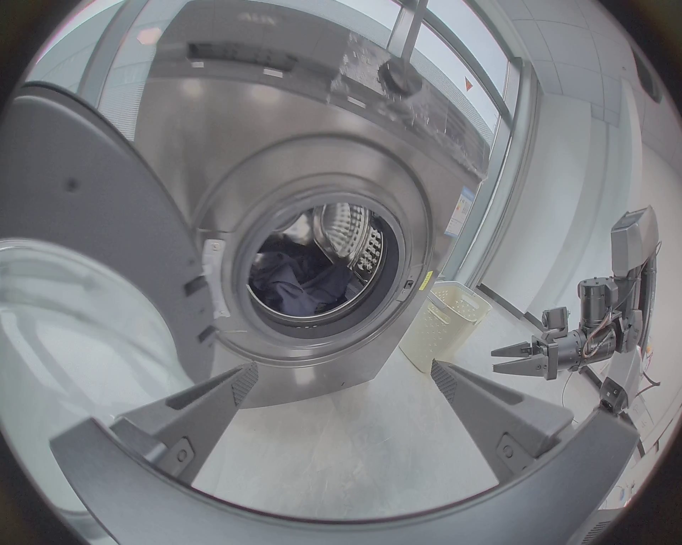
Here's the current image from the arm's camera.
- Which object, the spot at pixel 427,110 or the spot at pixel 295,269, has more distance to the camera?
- The spot at pixel 295,269.
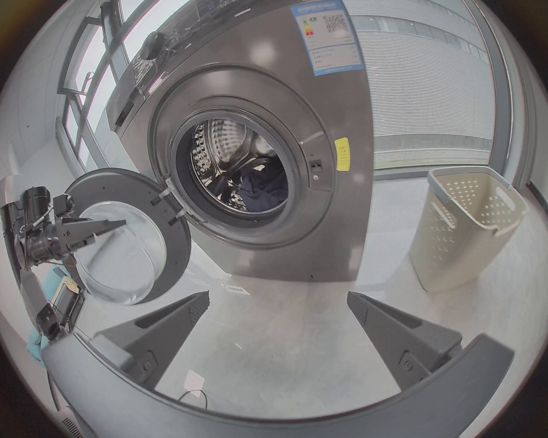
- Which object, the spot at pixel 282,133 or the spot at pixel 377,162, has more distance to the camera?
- The spot at pixel 377,162.
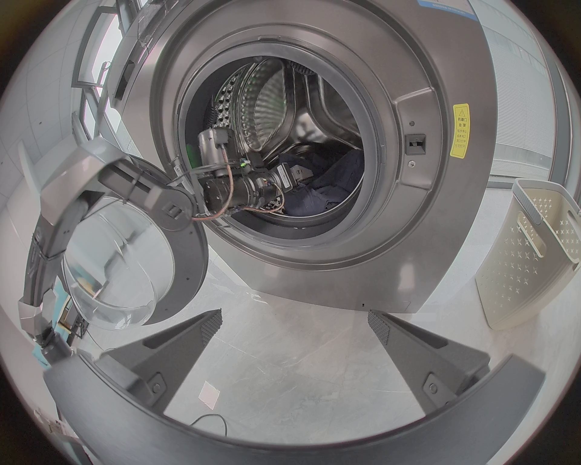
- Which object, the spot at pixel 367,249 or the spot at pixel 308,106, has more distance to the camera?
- The spot at pixel 308,106.
